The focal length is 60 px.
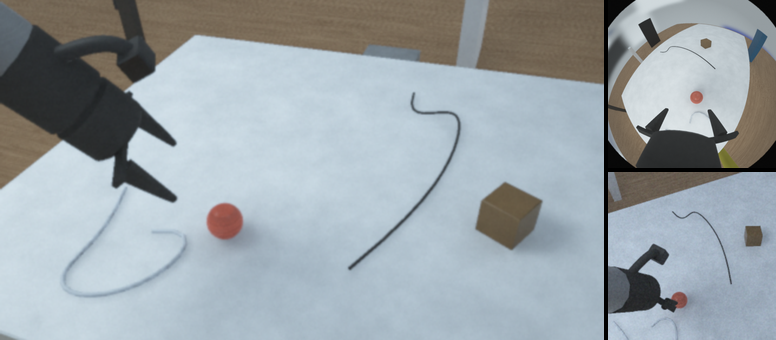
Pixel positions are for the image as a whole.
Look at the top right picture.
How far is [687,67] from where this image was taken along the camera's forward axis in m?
0.26

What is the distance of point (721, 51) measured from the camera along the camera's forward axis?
0.29m

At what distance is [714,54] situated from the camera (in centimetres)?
28.2

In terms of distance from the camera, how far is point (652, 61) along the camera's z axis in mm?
321

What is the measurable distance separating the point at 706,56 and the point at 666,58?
0.22 meters

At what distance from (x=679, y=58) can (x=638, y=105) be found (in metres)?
0.32

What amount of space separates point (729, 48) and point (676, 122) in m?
0.47

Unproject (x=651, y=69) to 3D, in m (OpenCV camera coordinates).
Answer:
(-0.222, -0.079, 0.291)

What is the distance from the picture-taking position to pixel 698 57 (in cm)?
28.2

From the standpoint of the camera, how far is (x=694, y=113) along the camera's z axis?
182 mm

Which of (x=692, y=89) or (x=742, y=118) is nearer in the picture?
(x=692, y=89)

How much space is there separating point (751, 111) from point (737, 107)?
1.19m

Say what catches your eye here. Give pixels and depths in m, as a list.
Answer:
- ball (696, 97): 0.168 m
- block (705, 43): 0.273 m

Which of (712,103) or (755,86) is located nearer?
(712,103)

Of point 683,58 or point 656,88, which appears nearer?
point 656,88

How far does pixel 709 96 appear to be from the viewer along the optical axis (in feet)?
0.67

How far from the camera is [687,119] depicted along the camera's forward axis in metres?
0.18

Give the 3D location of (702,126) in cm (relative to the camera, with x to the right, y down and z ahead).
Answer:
(3.2, 13.4, 16.5)
